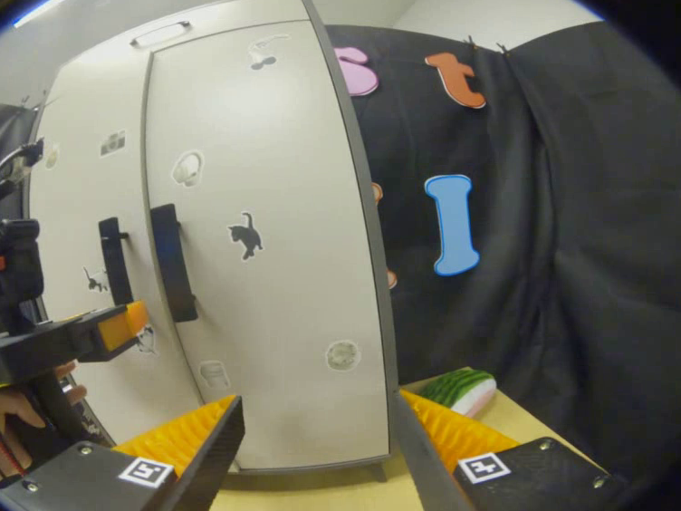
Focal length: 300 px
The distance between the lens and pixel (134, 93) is 26.7 centimetres.
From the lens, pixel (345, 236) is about 32.7 centimetres away.
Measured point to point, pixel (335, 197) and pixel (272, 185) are 7.4 centimetres apart.
